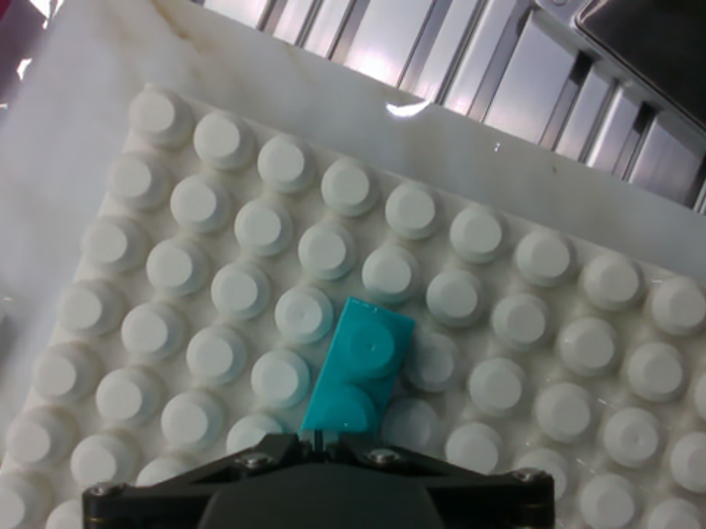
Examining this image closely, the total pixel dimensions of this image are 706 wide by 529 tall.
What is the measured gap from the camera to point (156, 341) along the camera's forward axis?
1.005 feet

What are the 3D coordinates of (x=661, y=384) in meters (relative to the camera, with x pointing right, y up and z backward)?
(0.138, -0.054, -0.306)

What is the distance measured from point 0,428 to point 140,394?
0.309 feet

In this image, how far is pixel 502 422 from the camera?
31.2 cm

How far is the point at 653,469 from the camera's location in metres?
0.311

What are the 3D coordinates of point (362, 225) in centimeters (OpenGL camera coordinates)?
(0.5, 1.9, -31.6)

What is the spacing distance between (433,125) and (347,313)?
0.123 m

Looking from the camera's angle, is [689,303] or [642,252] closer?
[689,303]

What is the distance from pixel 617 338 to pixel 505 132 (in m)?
0.117

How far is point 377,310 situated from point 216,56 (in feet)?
0.545

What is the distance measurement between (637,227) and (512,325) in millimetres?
98

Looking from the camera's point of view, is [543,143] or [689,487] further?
[543,143]

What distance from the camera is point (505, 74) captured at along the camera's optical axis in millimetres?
355

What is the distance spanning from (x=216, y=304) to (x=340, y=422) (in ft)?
0.268

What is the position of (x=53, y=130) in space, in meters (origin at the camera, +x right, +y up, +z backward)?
(-0.157, 0.071, -0.345)

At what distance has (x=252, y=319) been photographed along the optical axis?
0.316 meters

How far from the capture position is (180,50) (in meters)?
0.347

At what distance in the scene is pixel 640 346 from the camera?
12.25 inches

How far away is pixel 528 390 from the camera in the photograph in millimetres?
312

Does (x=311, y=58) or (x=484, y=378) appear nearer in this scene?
(x=484, y=378)

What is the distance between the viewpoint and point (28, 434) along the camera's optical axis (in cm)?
30.4
